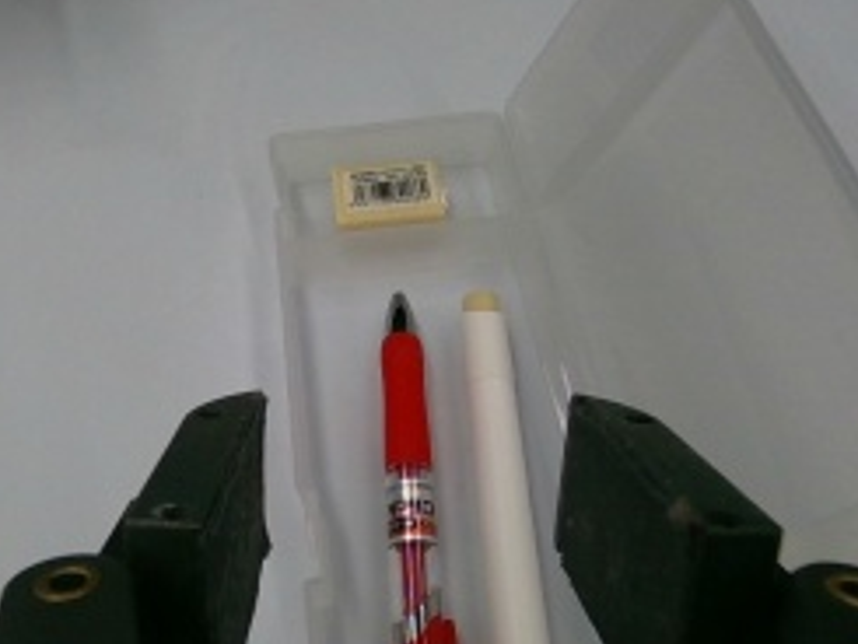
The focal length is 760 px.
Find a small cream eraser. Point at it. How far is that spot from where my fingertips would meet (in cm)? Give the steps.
Where the fingertips would meet: at (398, 439), depth ~ 11.2 cm
Small cream eraser: at (386, 194), depth ~ 22.5 cm
Forward = object depth - fingertip depth = 22.5 - 11.2 = 11.3 cm
Right of the fingertips ~ 0.5 cm
Down from the fingertips ~ -6.6 cm
Distance = sqrt(forward**2 + right**2 + down**2) = sqrt(11.3**2 + 0.5**2 + (-6.6)**2) = 13.1 cm
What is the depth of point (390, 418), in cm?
19.3
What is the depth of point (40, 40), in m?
0.29
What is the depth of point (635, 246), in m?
0.18
